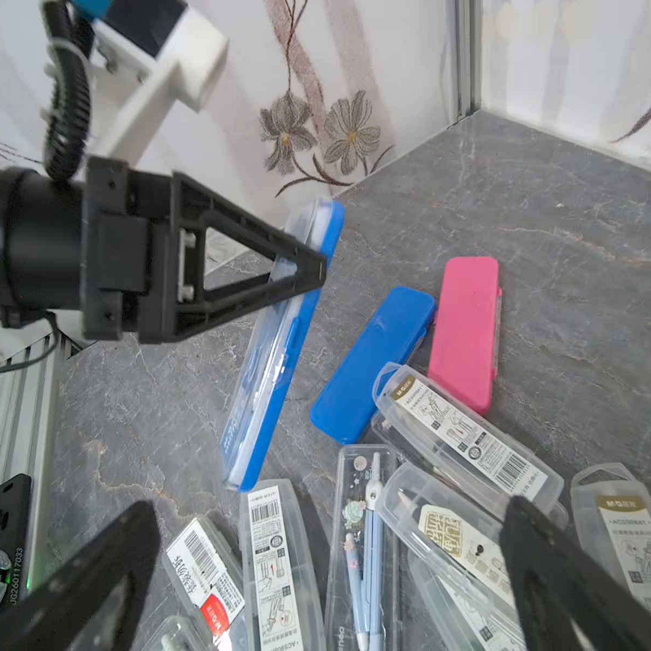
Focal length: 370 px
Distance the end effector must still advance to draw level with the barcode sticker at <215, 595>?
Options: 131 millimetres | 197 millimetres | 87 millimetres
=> 87 millimetres
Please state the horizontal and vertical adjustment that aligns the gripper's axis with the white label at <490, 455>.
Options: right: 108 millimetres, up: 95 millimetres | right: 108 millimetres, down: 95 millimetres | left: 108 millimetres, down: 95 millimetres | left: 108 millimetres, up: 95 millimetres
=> right: 108 millimetres, down: 95 millimetres
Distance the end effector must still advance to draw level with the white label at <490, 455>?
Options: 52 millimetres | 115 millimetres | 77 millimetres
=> 115 millimetres
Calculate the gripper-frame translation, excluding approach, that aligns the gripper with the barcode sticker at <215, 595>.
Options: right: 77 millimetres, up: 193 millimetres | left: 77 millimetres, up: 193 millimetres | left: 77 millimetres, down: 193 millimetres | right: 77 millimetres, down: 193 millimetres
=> left: 77 millimetres, down: 193 millimetres
